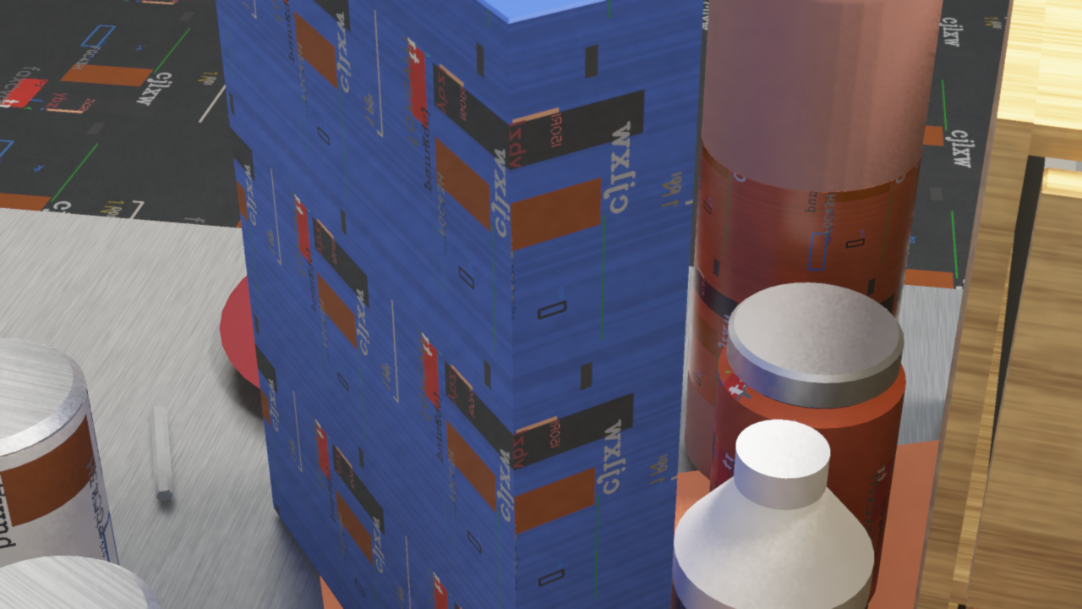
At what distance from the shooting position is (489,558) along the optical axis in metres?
0.523

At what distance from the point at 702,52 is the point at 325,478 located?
1.996 metres

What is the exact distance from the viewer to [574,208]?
449 mm

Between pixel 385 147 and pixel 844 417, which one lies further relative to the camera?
pixel 844 417

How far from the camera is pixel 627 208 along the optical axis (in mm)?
459

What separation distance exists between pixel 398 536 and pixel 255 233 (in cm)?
13.1

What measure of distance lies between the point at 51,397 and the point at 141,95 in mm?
1905

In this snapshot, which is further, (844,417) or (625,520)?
(844,417)

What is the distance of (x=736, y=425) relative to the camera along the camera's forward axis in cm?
63.0

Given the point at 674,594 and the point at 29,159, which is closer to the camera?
the point at 674,594

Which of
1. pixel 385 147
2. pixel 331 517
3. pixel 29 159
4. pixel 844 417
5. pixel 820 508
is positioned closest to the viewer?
pixel 385 147

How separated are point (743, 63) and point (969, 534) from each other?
8.57 inches

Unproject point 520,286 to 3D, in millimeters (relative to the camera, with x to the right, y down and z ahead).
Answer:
(-5, -5, 453)

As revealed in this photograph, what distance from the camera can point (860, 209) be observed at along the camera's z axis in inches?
25.89

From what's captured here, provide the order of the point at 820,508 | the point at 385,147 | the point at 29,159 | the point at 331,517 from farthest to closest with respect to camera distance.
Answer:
the point at 29,159 > the point at 331,517 > the point at 820,508 > the point at 385,147

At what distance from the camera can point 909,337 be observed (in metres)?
0.845

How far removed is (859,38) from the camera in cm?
61.6

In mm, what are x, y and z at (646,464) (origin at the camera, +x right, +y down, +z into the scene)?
(32, 48, 514)

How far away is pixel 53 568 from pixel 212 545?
6.90 inches

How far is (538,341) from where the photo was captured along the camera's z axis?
0.466m

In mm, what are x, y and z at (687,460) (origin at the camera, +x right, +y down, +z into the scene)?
(66, 70, 765)

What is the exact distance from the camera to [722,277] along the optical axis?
27.29 inches

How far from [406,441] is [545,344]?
0.354 feet
